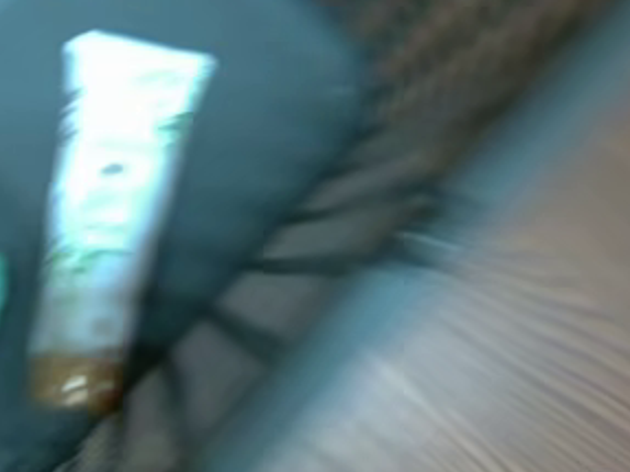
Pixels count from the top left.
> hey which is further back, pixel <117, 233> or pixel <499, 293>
Pixel <499, 293> is more distant.
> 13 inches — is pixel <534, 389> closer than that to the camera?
No.
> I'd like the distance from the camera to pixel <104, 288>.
It's roughly 14.5 inches from the lens.
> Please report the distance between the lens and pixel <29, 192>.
It's about 16.1 inches away.
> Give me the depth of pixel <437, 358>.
I'd say 18.5 inches.
